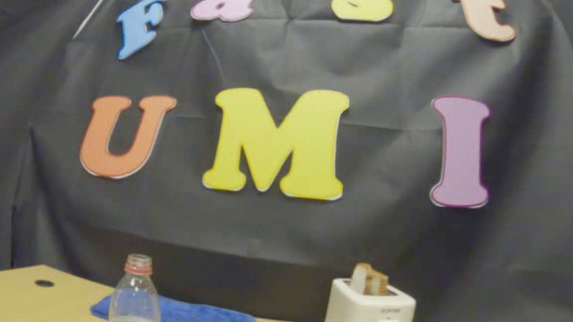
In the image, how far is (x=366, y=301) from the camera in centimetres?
43.4

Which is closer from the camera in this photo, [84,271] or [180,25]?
[84,271]

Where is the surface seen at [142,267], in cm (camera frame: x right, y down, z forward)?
(-14.9, 12.1, 29.0)

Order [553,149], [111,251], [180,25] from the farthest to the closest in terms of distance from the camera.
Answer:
1. [180,25]
2. [111,251]
3. [553,149]

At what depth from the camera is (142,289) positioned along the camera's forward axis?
0.284m

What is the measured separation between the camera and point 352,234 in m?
0.649

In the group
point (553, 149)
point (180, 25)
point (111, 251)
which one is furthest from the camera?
point (180, 25)

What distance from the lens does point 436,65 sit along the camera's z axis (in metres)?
0.717

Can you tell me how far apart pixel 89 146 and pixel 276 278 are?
717 mm

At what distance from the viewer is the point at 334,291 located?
0.559 m

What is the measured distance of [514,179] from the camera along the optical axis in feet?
1.905

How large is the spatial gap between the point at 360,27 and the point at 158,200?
29.74 inches

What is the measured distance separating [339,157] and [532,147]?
18.42 inches

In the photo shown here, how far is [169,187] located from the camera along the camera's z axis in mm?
763

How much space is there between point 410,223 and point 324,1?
29.91 inches

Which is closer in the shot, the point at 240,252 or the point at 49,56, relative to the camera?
the point at 240,252

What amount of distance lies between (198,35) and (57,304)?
920mm

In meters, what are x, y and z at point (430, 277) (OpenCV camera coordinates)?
(0.317, 0.280, 0.603)

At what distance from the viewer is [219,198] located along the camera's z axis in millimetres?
731

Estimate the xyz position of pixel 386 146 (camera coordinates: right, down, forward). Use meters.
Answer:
(0.219, -0.040, 0.684)

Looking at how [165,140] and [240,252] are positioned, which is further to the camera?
[165,140]

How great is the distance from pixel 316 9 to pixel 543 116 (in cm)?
70.6

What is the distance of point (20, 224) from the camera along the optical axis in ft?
2.659
